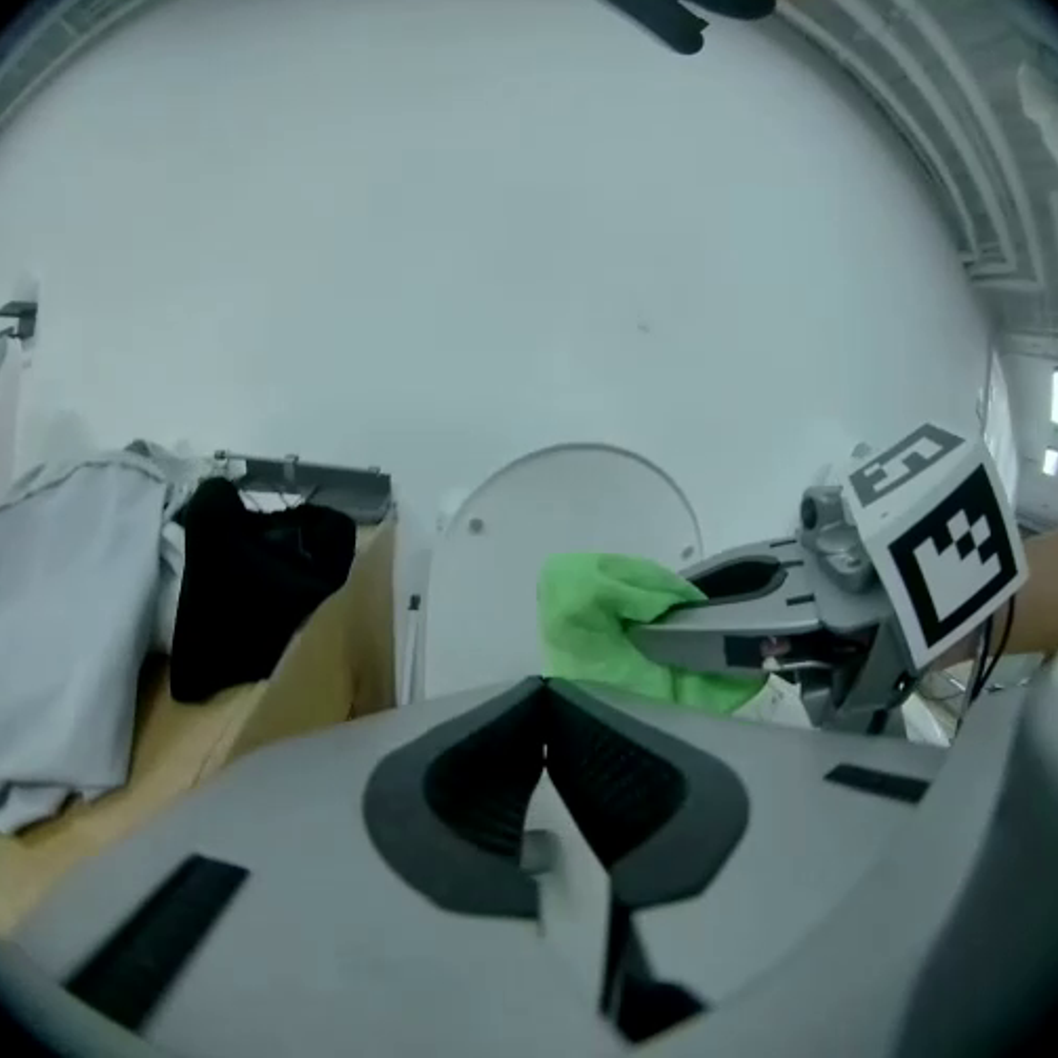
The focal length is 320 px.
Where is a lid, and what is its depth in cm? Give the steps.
Location: (537, 531)
Opposite edges: (416, 650), (659, 465)
Size in pixels = sqrt((659 - 416)**2 + (650 - 465)**2) = 305 px
Actual size ~ 36.0 cm
Distance from the camera = focal length * actual size / size in pixels = 320 * 36.0 / 305 = 37.8 cm
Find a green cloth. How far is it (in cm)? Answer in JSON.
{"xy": [596, 613], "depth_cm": 16.7}
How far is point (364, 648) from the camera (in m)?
0.405
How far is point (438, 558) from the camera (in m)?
0.330
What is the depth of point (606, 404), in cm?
54.2
